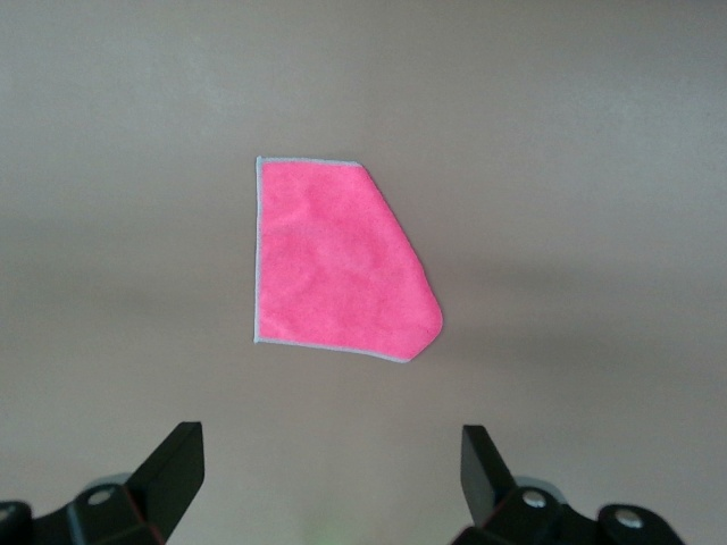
pixel (669,56) distance to camera ... 47.2 centimetres
measured depth of pixel (482,313) ... 54.9 centimetres
pixel (487,202) range from camera ... 51.6 centimetres
